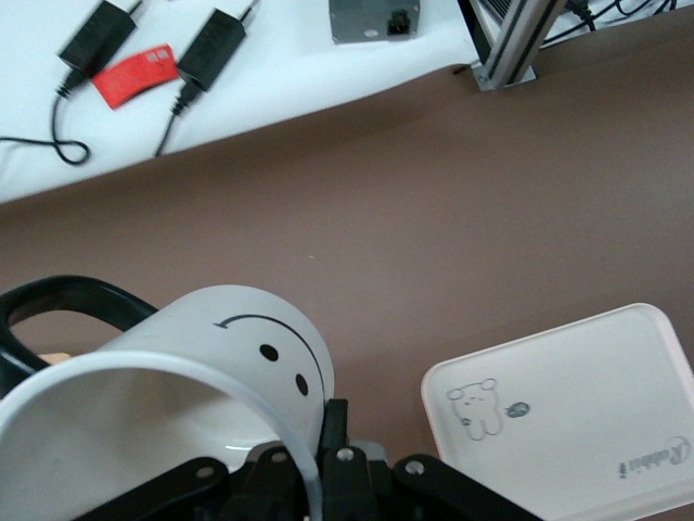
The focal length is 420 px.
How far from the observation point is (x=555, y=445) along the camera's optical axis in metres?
0.48

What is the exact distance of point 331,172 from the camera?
0.56 meters

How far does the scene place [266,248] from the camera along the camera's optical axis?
0.54m

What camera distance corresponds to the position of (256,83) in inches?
23.35

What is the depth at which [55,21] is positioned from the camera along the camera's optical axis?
620 millimetres

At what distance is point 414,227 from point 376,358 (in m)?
0.17

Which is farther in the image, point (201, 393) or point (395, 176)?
point (395, 176)

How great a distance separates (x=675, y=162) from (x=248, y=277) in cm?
57.0

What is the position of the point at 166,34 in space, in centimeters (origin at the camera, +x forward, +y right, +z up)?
(61.3, -27.1, 34.0)

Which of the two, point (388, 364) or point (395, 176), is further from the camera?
point (395, 176)

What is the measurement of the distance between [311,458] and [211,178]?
510 millimetres

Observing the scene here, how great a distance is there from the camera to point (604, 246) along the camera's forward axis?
52.4 cm

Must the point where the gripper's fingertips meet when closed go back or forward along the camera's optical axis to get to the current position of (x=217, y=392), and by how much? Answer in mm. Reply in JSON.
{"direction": "forward", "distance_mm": 24}

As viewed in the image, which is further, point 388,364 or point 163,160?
point 163,160

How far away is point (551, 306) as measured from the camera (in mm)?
512

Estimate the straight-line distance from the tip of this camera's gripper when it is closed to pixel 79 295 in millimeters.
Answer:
122

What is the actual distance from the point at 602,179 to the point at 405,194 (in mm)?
256

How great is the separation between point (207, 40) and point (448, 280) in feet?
1.52

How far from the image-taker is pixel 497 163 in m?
0.55

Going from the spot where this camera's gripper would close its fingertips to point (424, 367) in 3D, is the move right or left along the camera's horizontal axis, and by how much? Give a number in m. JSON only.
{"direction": "right", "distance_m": 0.099}

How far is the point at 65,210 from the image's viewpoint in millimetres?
562

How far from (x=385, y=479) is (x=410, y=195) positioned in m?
0.46

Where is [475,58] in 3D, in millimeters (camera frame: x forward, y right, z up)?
(590, 177, 293)

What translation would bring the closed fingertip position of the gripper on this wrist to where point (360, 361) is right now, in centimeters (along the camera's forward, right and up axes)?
(34.5, 2.3, -5.5)

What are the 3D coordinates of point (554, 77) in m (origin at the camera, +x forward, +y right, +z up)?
(0.569, 0.279, 0.256)

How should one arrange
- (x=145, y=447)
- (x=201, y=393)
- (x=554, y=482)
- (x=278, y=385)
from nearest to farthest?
(x=278, y=385) → (x=145, y=447) → (x=201, y=393) → (x=554, y=482)

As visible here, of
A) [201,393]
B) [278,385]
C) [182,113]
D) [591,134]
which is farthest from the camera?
[182,113]
